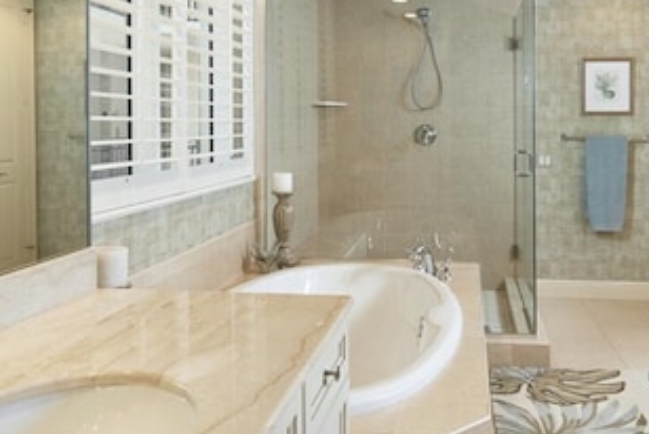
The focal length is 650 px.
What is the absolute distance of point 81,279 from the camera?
169 centimetres

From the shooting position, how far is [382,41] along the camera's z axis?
157 inches

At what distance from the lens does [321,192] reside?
4015 millimetres

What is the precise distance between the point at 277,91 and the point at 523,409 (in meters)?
2.06

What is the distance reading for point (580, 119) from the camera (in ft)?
15.0

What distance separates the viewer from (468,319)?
260 cm

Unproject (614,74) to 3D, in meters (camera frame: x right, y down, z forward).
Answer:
(2.14, -1.05, 4.46)

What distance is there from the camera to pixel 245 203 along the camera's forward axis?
3.23 metres

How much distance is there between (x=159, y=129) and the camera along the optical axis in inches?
93.0

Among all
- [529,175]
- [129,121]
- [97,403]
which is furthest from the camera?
[529,175]

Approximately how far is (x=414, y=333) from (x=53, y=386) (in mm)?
2087

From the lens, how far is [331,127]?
4064mm

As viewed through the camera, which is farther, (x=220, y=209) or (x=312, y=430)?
(x=220, y=209)

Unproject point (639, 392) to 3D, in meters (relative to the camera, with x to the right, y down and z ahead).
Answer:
(1.54, 0.86, 3.01)

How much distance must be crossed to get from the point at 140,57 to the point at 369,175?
2.10 metres

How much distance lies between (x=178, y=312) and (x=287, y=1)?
8.69 feet

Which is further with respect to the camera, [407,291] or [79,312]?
[407,291]

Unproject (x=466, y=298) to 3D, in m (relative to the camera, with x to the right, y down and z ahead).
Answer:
(0.67, 0.37, 2.96)

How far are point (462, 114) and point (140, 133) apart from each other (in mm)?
2263

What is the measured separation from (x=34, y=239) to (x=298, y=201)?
89.8 inches

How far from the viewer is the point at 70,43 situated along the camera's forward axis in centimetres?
162

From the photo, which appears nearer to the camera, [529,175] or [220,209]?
[220,209]

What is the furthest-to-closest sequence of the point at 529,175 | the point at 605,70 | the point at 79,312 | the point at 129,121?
the point at 605,70 > the point at 529,175 > the point at 129,121 > the point at 79,312
